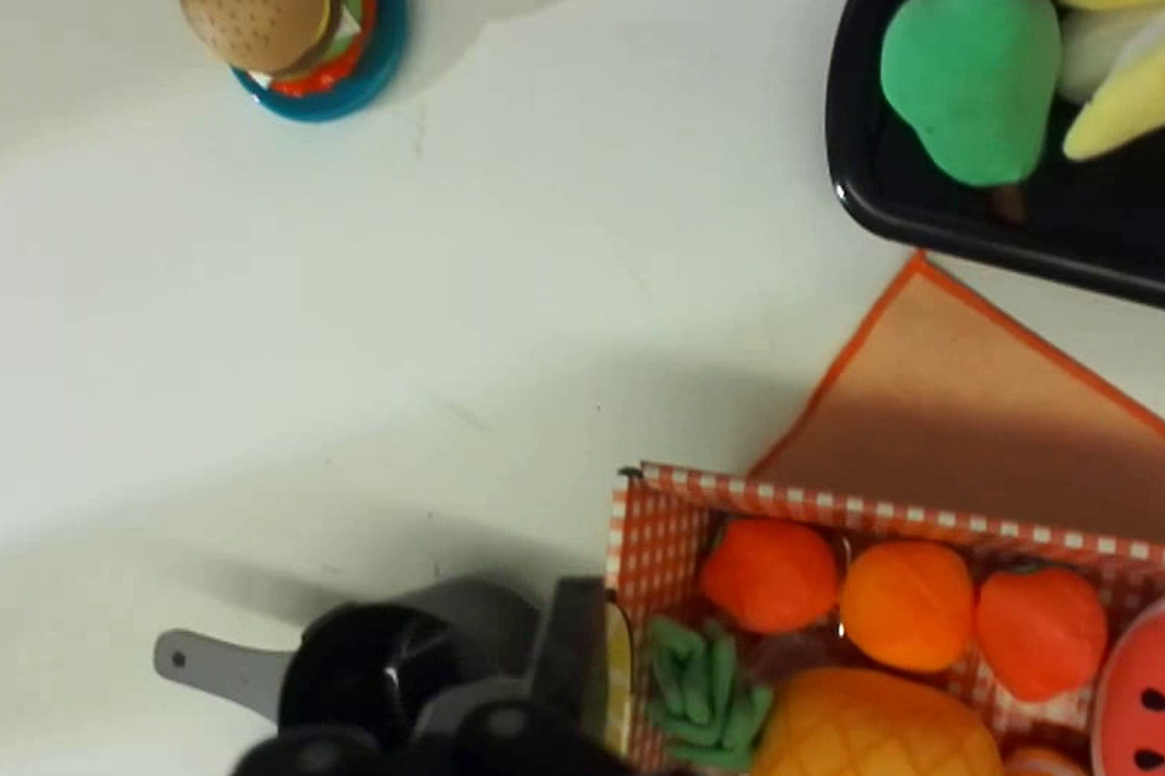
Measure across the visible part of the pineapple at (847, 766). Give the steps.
Physical span ≈ 9.6 cm
Edge pixels: (752, 766), (1002, 766)
Span in the image = 1002 - 752 = 250 px
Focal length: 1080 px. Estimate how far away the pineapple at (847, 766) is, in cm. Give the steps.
Distance = focal length * physical span / span in the image = 1080 * 9.6 / 250 = 41.5 cm
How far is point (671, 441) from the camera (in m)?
0.50
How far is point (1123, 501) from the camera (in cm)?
45.8
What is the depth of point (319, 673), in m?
0.47
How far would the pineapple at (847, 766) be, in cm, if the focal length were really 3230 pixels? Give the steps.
Distance = focal length * physical span / span in the image = 3230 * 9.6 / 250 = 124.0 cm
